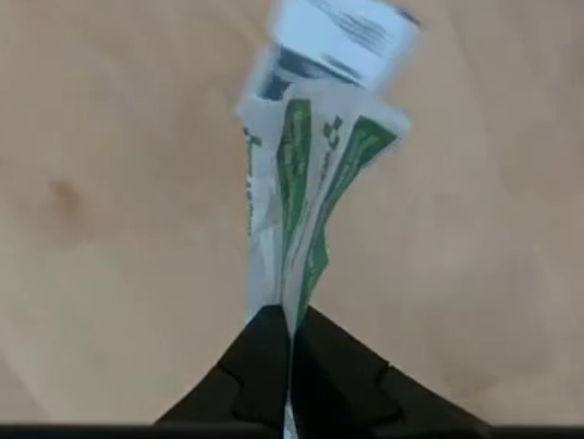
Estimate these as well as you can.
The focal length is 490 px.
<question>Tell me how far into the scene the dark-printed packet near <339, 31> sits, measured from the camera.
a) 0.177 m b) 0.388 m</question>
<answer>a)</answer>
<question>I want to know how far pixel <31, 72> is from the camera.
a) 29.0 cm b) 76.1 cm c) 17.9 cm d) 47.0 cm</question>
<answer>c)</answer>
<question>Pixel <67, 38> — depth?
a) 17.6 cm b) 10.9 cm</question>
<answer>a)</answer>
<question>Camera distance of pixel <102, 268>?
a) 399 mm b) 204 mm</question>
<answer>b)</answer>
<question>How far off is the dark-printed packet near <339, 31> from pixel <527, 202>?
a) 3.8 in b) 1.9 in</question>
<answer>a)</answer>
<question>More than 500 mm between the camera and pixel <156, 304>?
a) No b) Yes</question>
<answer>a)</answer>
